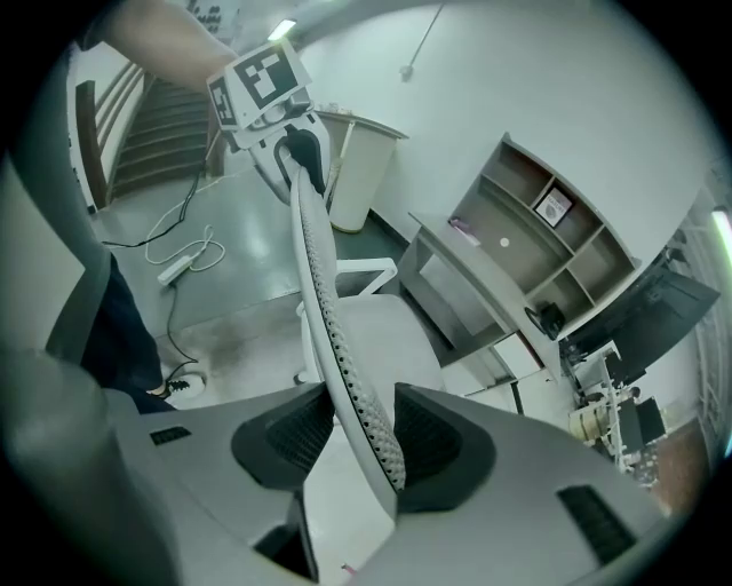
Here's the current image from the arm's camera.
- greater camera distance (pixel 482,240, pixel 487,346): pixel 482,240
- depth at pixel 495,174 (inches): 27.7
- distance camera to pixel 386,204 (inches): 54.2
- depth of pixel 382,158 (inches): 35.2
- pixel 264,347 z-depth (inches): 31.3
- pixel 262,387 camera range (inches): 27.0
